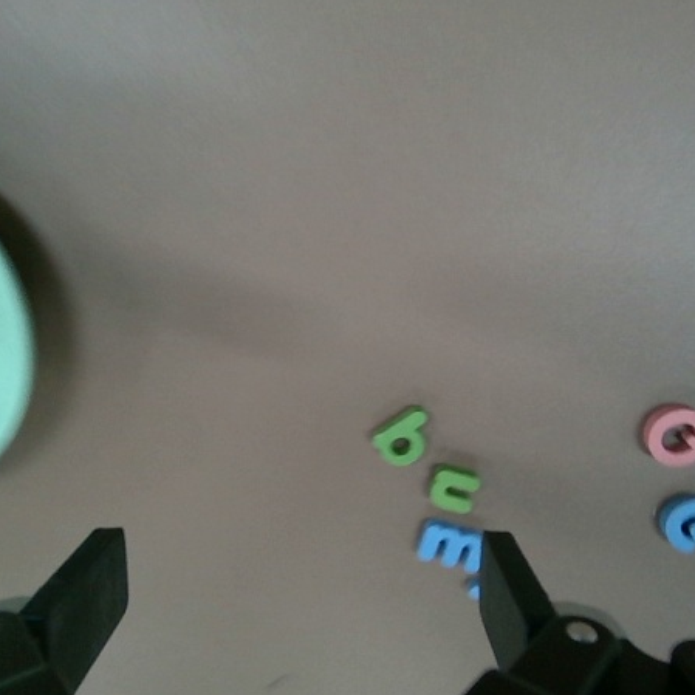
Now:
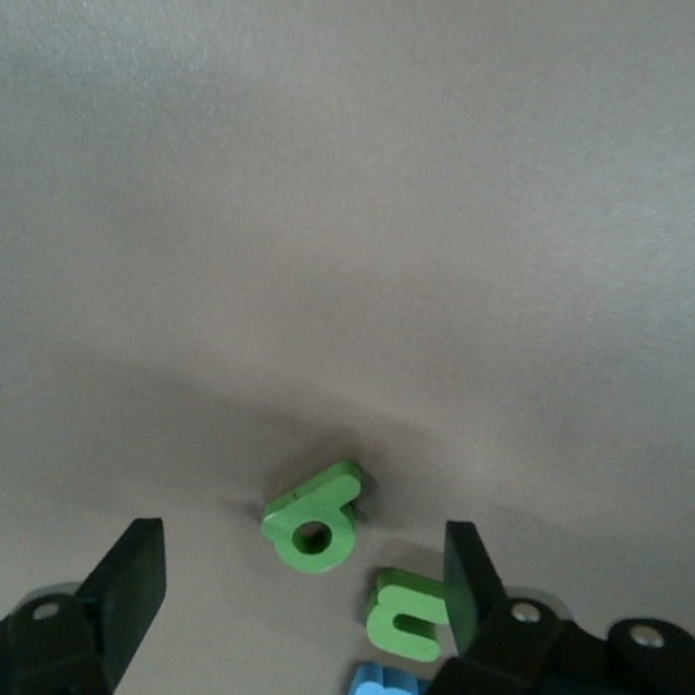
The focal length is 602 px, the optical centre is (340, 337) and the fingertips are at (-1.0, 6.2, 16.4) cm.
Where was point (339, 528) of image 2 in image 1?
[415, 441]
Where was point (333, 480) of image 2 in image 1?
[411, 415]
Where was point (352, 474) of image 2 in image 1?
[422, 411]
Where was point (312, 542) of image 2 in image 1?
[400, 449]
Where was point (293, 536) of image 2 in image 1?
[389, 446]
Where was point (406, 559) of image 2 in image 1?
[452, 457]
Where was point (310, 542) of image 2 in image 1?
[399, 449]
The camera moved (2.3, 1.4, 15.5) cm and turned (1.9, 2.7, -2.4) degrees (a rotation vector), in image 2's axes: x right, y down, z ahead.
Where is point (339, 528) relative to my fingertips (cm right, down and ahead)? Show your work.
Same point in image 1: (415, 441)
Lens distortion: small
Without the rotation = (415, 441) rotated by (-1.9, -2.7, 2.4) degrees = (382, 464)
Parallax in y = 464 − 528 = -64 px
Pixels from centre = 464 − 337 = 127 px
Depth = (focal length × move down − pixels from centre × move ahead) / parallax = (602 × 1.4 − 127 × 15.5) / (-64) = (842.8 − 1968.5) / (-64) = -1125.7 / (-64) = 17.6 cm
Right of the camera = (x − centre x) × depth / focal length = (339 − 340) × 17.6 / 602 = 0.0 cm
Down from the camera = (y − centre y) × depth / focal length = (528 − 337) × 17.6 / 602 = 5.6 cm
Offset = (right, down, depth) − fingertips = (0.0, 5.6, 17.6) − (-1.0, 6.2, 16.4) = (1.0, -0.6, 1.2) cm
If I closed now, would that point be between the fingertips? maybe
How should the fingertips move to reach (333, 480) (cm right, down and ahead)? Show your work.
Same point in image 1: (411, 415)
Lens distortion: small
Without the rotation = (411, 415) rotated by (-1.9, -2.7, 2.4) degrees = (379, 437)
Parallax in x = 379 − 333 = 46 px
Pixels from centre = 379 − 340 = 39 px
Depth = (focal length × move right − pixels from centre × move ahead) / parallax = (602 × 2.3 − 39 × 15.5) / 46 = (1384.6 − 604.5) / 46 = 780.1 / 46 = 17.0 cm
Right of the camera = (x − centre x) × depth / focal length = (333 − 340) × 17.0 / 602 = -0.2 cm
Down from the camera = (y − centre y) × depth / focal length = (480 − 337) × 17.0 / 602 = 4.0 cm
Offset = (right, down, depth) − fingertips = (-0.2, 4.0, 17.0) − (-1.0, 6.2, 16.4) = (0.8, -2.2, 0.6) cm
If I closed now, would that point be between the fingertips? no
